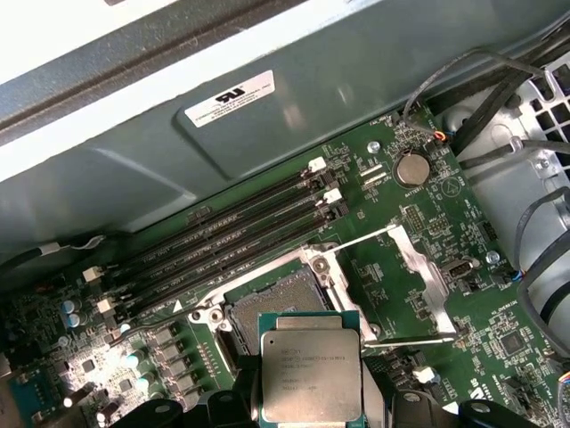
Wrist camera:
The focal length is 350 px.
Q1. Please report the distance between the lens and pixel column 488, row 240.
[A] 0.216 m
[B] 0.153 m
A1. A

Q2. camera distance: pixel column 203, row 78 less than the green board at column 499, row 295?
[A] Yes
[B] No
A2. A

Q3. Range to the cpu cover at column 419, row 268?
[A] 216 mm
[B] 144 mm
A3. A

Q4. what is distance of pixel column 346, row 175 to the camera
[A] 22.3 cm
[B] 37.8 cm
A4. A

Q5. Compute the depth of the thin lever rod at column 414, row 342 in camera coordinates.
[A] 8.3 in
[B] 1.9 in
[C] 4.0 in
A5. A

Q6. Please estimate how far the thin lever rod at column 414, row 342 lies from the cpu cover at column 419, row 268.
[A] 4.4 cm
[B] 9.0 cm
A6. A

